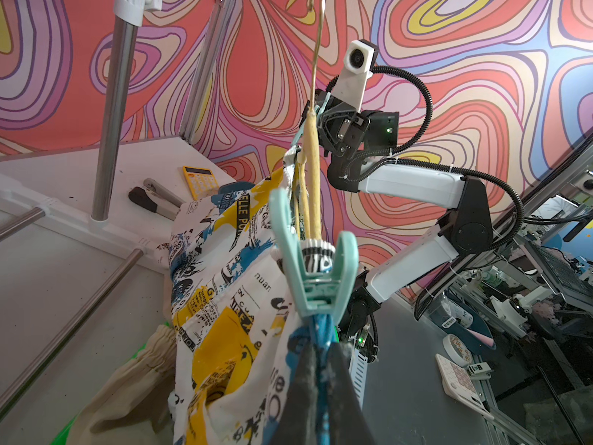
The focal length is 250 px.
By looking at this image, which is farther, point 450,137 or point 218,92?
point 218,92

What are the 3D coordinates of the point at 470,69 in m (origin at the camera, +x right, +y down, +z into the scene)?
(0.438, -0.360, 0.583)

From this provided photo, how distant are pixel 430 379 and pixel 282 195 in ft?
2.546

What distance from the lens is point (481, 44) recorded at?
558 millimetres

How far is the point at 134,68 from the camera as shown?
676 millimetres

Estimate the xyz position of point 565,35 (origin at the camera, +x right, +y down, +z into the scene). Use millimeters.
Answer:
(605, -394, 502)

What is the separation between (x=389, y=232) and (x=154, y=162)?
742 millimetres

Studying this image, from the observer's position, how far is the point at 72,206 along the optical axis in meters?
0.531

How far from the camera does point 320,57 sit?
0.701 m

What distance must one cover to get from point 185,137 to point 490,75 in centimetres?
96.6

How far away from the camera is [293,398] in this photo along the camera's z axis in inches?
2.67

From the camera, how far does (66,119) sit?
616mm

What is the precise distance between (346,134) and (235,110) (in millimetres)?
607

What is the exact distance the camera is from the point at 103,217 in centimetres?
46.7

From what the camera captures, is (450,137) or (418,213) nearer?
(450,137)

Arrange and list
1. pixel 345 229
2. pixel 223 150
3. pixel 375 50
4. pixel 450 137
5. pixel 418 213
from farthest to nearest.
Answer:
pixel 223 150 → pixel 345 229 → pixel 418 213 → pixel 450 137 → pixel 375 50

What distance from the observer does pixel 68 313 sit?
400mm
